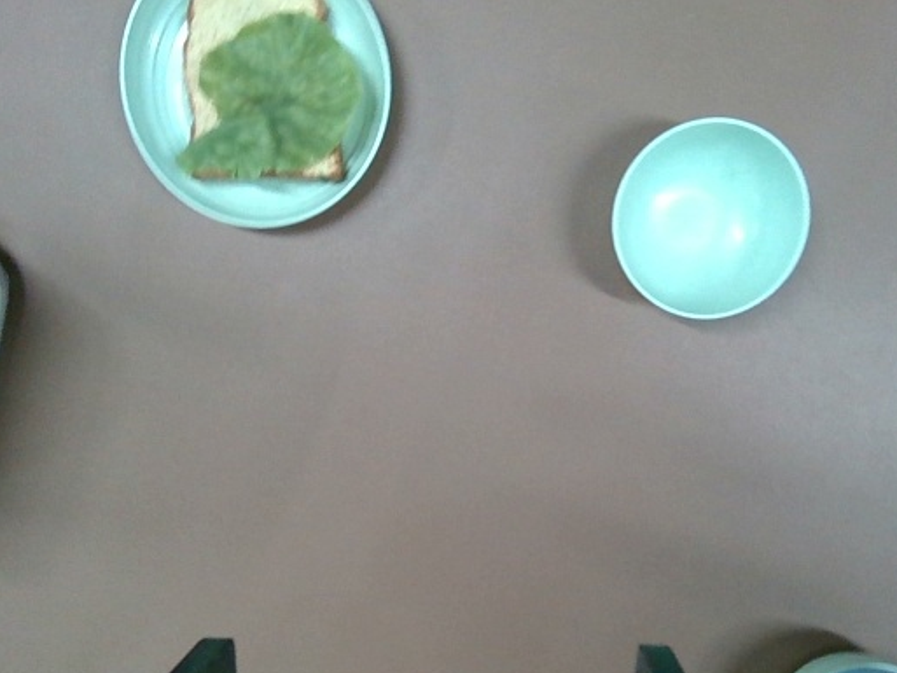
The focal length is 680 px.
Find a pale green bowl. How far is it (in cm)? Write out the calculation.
Location: (712, 208)
Endpoints: (711, 117), (711, 317)
Size in pixels = 317 - 117 = 200 px
True size ≈ 13.6 cm
Distance = focal length × true size / size in pixels = 680 × 13.6 / 200 = 46.2 cm
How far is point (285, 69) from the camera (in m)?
0.478
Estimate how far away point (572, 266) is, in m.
0.531
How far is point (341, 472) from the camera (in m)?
0.575
